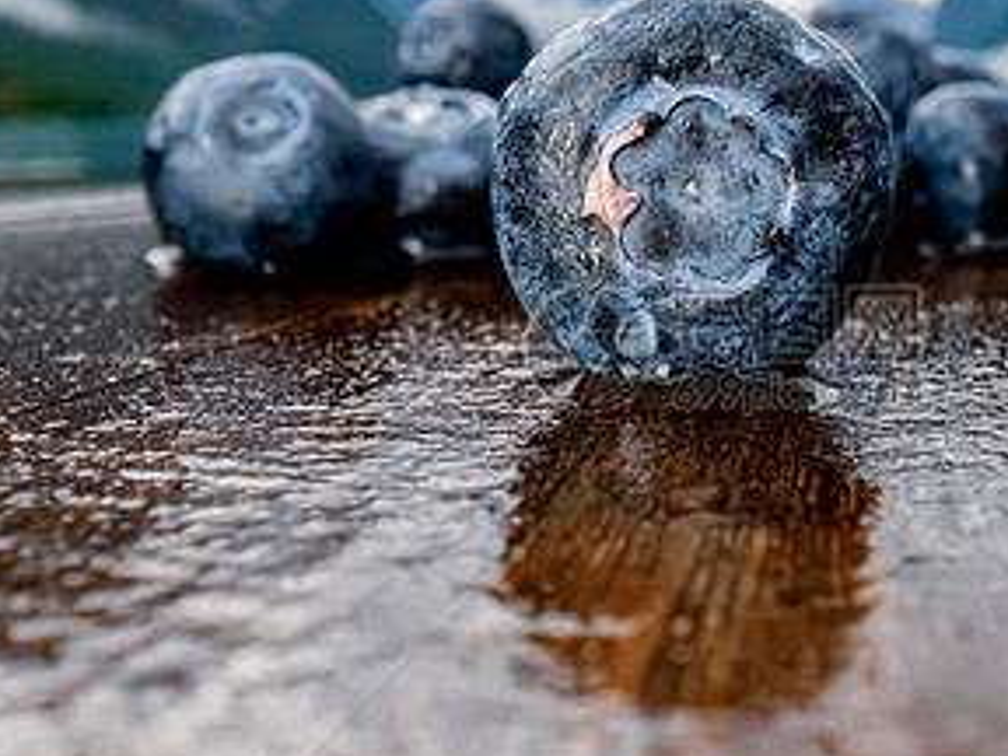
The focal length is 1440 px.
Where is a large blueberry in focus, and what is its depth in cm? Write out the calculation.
Pixel: (691, 187)
Endpoints: (498, 229), (890, 141)
Size in the image = √((890 − 498)² + (229 − 141)²) = 402 px
Real size ≈ 1.6 cm
Distance = focal length × real size / size in the image = 1440 × 1.6 / 402 = 5.7 cm
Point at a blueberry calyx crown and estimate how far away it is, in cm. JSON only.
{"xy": [691, 190], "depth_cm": 5.7}
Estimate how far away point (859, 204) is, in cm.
5.9
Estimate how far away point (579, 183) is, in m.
0.058
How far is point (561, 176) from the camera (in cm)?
5.8
